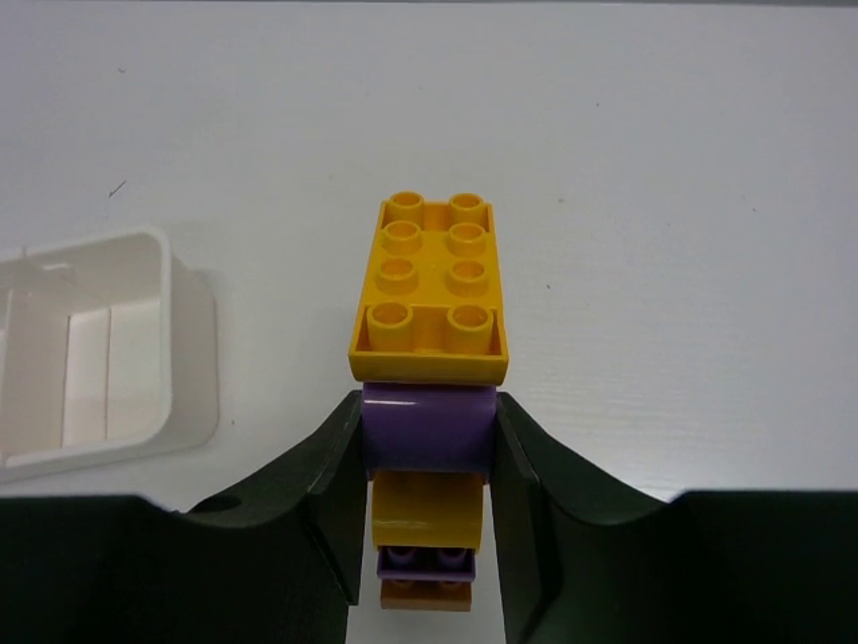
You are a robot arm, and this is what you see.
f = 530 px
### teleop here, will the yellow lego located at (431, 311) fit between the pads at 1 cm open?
No.

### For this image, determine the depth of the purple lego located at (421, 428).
11.7 cm.

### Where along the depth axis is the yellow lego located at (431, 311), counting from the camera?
10.8 cm.

